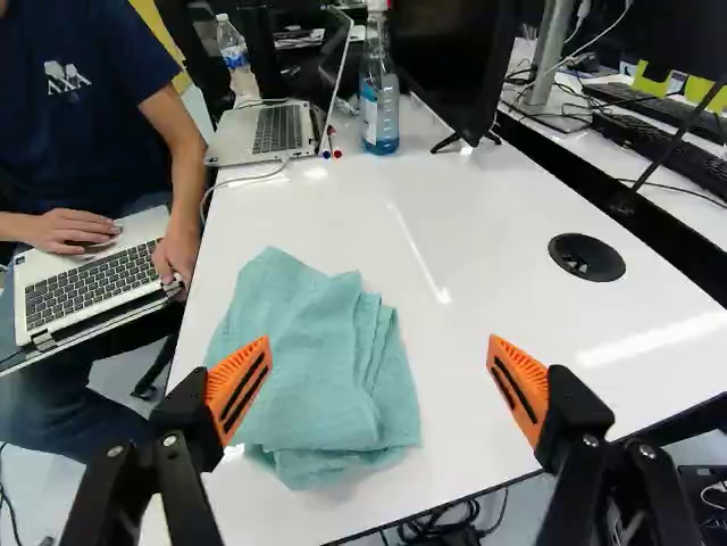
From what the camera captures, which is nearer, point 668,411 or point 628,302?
point 668,411

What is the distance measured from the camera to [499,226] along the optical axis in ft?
1.278

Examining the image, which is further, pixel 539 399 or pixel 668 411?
pixel 668 411

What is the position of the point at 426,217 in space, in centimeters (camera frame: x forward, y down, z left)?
(41.0, -9.9, -7.9)

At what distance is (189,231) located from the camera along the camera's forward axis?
52.9 cm

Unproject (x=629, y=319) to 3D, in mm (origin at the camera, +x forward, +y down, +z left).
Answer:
(284, 38, -272)

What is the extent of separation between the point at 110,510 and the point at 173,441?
2.4 centimetres

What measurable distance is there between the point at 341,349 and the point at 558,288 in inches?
10.25

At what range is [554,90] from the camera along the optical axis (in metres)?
0.746

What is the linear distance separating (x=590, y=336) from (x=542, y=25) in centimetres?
60.7

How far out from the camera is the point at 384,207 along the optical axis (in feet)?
1.412

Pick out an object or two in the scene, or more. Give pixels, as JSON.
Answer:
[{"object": "white tabletop", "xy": [489, 374]}]

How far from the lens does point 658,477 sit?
0.086 meters

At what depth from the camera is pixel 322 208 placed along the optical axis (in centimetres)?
43.1

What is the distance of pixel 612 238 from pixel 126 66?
87.0 cm

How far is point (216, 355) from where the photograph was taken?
0.251 meters

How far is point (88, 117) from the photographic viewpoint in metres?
0.507

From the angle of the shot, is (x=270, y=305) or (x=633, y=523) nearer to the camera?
(x=633, y=523)
